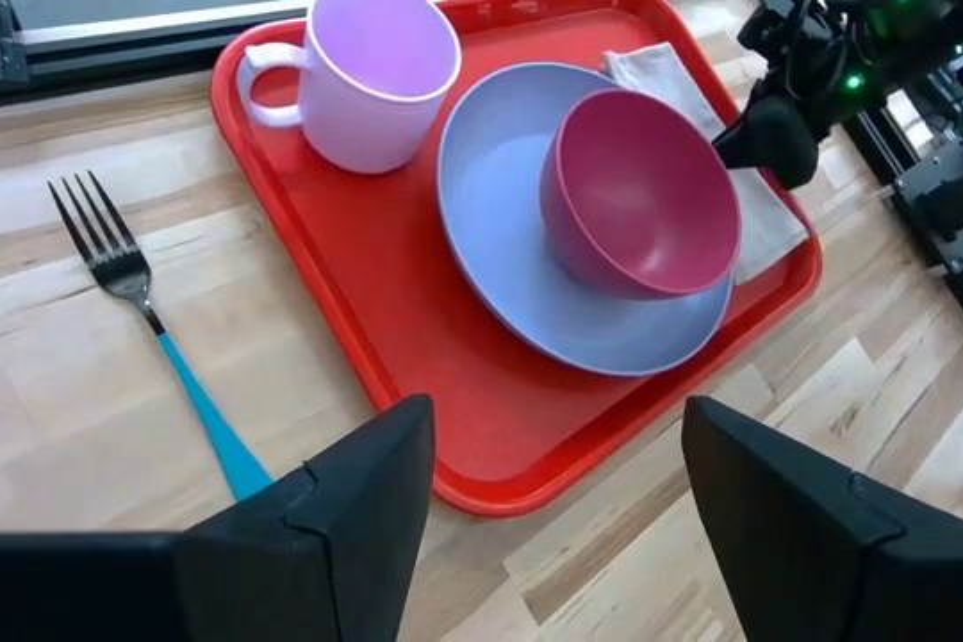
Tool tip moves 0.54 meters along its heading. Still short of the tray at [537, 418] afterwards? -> No.
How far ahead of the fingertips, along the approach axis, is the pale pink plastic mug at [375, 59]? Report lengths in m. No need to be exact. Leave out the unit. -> 0.31
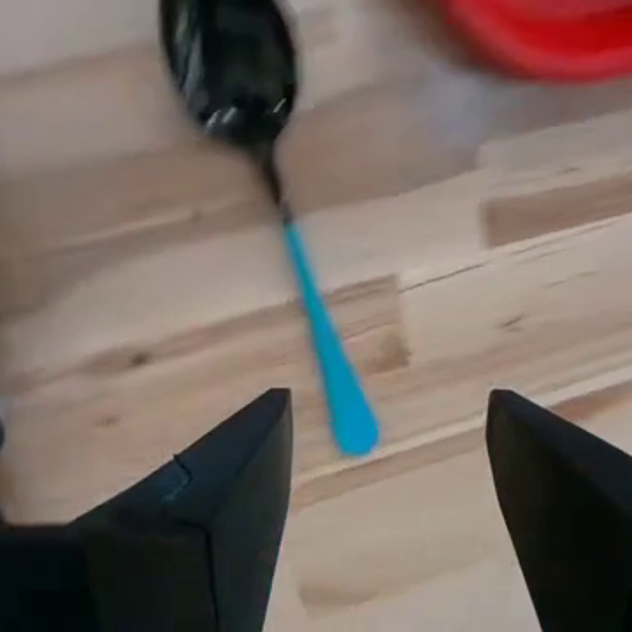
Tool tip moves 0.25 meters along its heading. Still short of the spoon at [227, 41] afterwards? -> No.
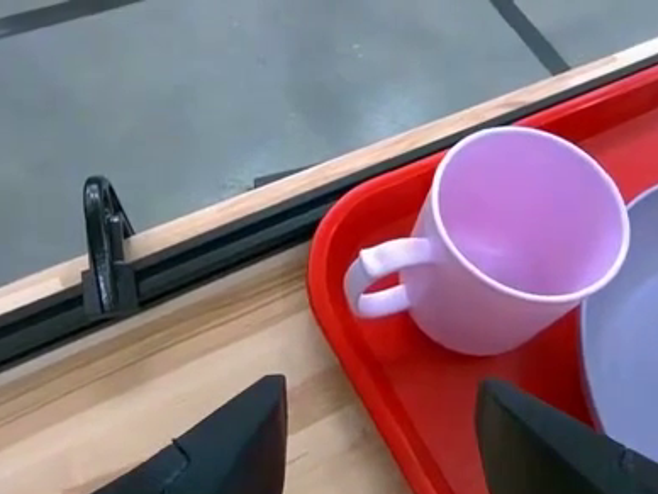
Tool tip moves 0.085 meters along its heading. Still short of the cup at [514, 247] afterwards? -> Yes.
